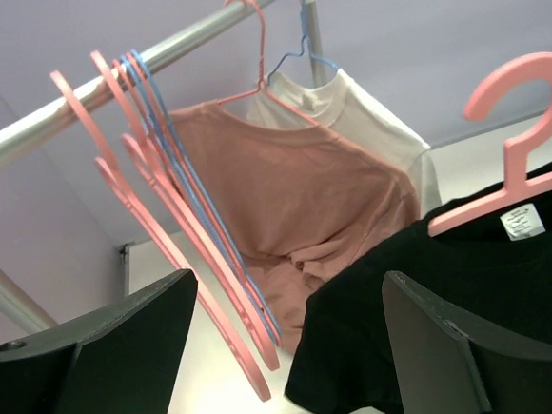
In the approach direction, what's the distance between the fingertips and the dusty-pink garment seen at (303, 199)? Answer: 0.320m
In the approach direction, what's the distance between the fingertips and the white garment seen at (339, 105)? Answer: 0.363m
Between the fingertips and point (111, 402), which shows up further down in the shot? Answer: point (111, 402)
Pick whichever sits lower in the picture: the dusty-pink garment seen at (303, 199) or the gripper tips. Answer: the gripper tips
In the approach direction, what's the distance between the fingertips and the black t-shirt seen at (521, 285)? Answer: 0.092m
